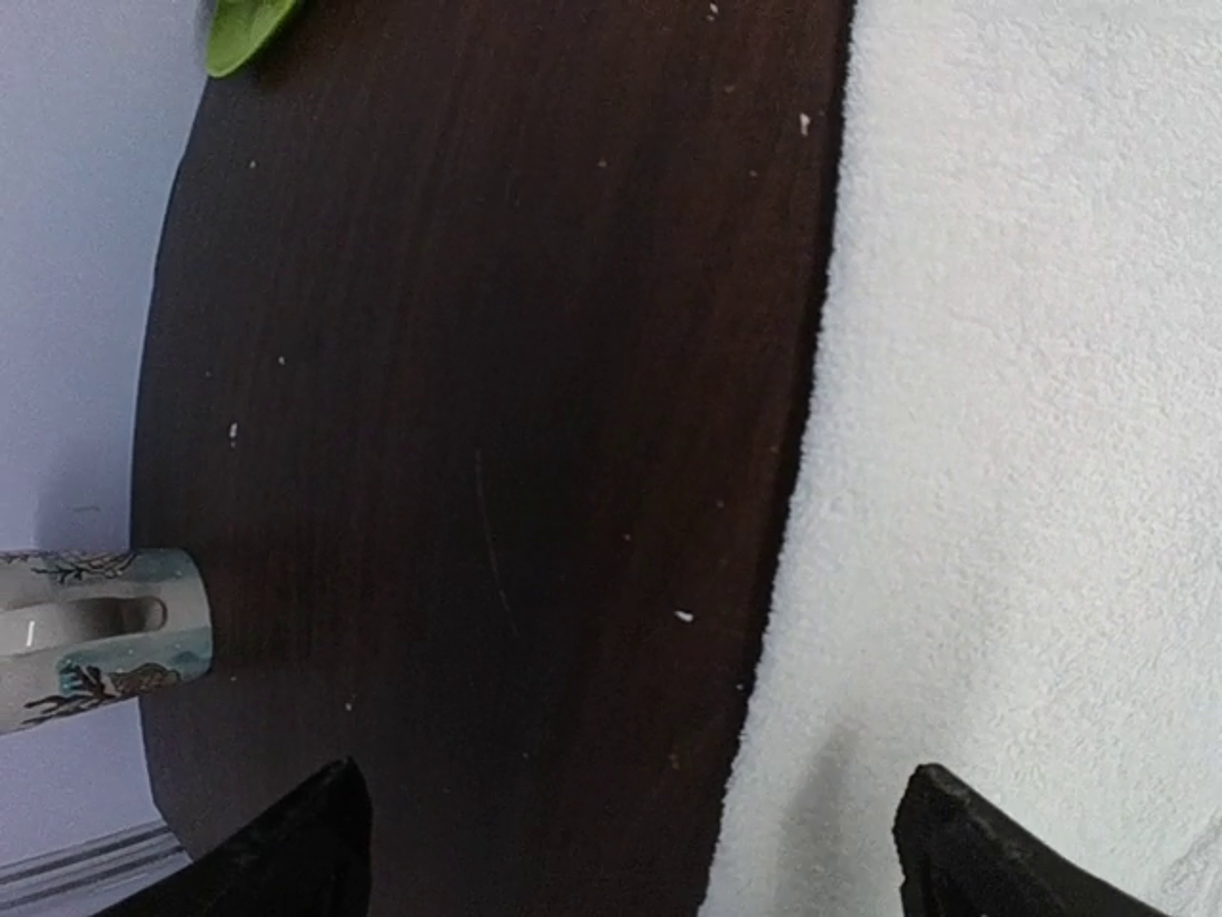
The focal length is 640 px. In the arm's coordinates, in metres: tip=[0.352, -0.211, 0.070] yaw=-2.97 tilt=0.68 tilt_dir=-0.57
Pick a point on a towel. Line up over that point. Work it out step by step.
Towel: at (999, 597)
Going straight down, the gripper lands at: (755, 712)
Offset right in the picture ≈ 0.053 m
Offset up in the picture ≈ 0.029 m
Picture right, in the arm's axes = (cos(yaw), sin(yaw)) = (cos(-2.97), sin(-2.97)) = (-0.985, -0.171)
Picture up, in the arm's axes = (-sin(yaw), cos(yaw)) = (0.171, -0.985)
Move = offset right * picture right + offset up * picture up = 0.053 * (-0.985, -0.171) + 0.029 * (0.171, -0.985) = (-0.047, -0.038) m
New position = tip + move = (0.352, -0.211) + (-0.047, -0.038) = (0.305, -0.249) m
Distance to move = sqrt((-0.047)^2 + (-0.038)^2) = 0.060 m
Lined up already (within 0.02 m)? 0.060 >= 0.02, so no
